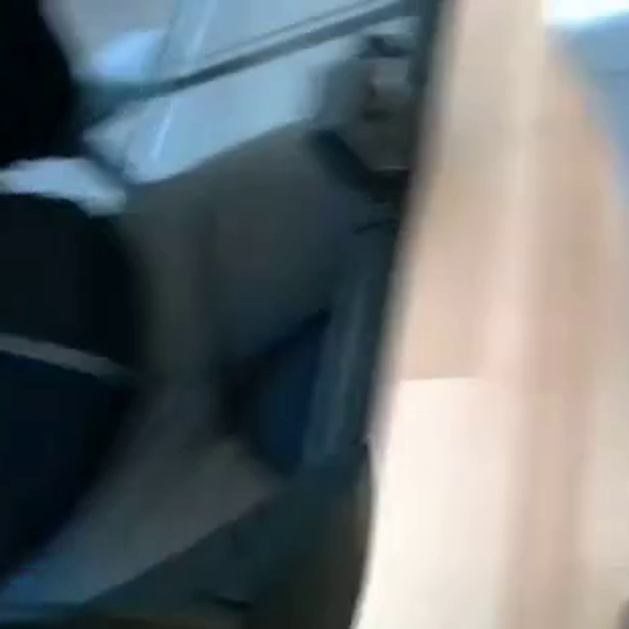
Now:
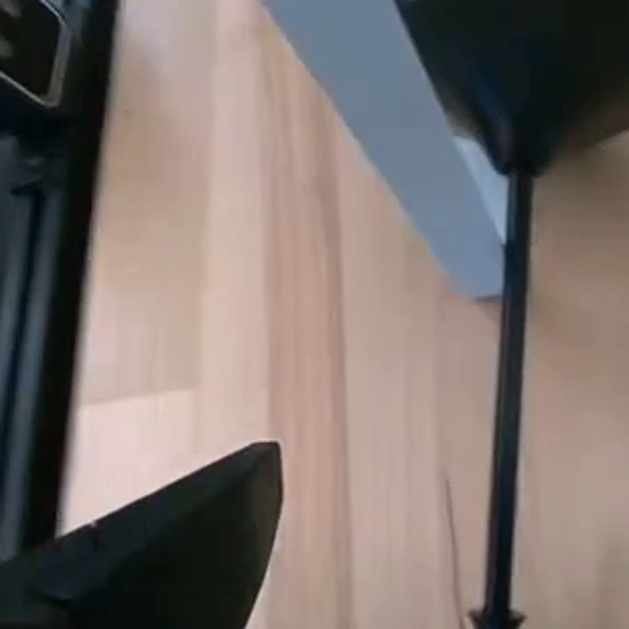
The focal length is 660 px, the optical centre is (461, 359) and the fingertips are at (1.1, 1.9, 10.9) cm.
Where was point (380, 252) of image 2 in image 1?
[626, 302]
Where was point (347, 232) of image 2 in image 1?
[603, 283]
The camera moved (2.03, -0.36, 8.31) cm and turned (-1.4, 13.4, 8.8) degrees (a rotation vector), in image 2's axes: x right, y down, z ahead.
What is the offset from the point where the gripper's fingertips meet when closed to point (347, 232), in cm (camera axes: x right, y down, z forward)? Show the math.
In image 1: (603, 283)
Lens distortion: small
With the camera's turn undone = (603, 283) rotated by (1.4, -13.4, -8.8) degrees = (433, 260)
Disparity in x = 433 - 347 = 86 px
Pixels from centre = 433 - 461 = -28 px
Depth = (focal length * move right - pixels from centre * move ahead) / disparity = (660 * 2.03 - (-28) * 8.31) / 86 = (1339.8 - (-232.68)) / 86 = 1572.48 / 86 = 18.3 cm
Right of the camera = (x - centre x) * depth / focal length = (347 - 461) * 18.3 / 660 = -3.2 cm
Down from the camera = (y - centre y) * depth / focal length = (232 - 359) * 18.3 / 660 = -3.5 cm
From the fingertips = (right, down, depth) - fingertips = (-3.2, -3.5, 18.3) - (1.1, 1.9, 10.9) = (-4.3, -5.4, 7.4) cm
Between the fingers? no
